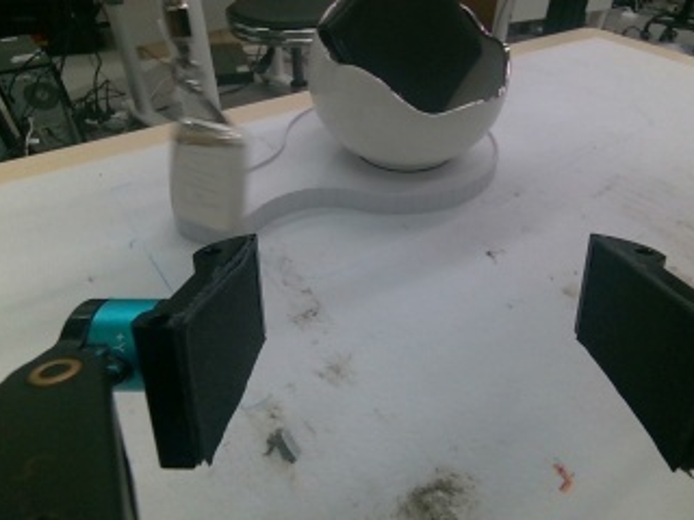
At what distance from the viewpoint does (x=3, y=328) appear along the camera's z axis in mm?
246

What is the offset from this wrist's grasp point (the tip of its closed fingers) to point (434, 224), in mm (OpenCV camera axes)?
(41, -26, 199)

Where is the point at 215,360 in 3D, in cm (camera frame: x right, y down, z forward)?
(-2.2, 1.7, 8.3)

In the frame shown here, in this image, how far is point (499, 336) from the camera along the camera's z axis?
23.8 centimetres

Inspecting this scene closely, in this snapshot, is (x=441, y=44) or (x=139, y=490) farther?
(x=441, y=44)

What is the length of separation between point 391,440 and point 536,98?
411mm

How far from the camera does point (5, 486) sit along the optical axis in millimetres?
48

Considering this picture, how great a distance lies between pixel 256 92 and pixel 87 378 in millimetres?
2115

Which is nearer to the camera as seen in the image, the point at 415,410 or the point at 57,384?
the point at 57,384

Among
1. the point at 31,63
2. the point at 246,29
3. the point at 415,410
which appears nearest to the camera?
the point at 415,410

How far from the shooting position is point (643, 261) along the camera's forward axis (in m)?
0.086

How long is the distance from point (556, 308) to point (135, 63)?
1743 millimetres

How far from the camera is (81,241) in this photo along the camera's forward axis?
29.7cm

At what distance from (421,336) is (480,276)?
0.060m

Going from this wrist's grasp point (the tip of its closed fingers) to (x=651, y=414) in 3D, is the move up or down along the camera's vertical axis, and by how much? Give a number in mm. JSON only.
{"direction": "down", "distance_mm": 26}

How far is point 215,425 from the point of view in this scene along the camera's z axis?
0.081 metres

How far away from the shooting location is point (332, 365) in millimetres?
226

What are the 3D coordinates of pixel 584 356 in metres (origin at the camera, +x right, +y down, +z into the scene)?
(0.119, 0.049, 0.228)

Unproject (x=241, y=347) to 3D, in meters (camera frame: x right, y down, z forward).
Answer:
(-0.020, 0.017, 0.094)

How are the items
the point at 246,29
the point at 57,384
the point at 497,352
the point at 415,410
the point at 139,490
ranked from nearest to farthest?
the point at 57,384 < the point at 139,490 < the point at 415,410 < the point at 497,352 < the point at 246,29

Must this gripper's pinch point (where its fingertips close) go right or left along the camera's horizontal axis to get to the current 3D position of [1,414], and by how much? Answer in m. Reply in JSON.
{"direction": "left", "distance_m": 0.059}

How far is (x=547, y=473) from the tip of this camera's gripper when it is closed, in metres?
0.129

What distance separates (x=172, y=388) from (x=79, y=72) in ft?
8.213

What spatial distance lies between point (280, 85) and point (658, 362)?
209.2 cm

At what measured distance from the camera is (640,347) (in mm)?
83

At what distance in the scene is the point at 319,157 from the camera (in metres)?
0.349

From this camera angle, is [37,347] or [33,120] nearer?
[37,347]
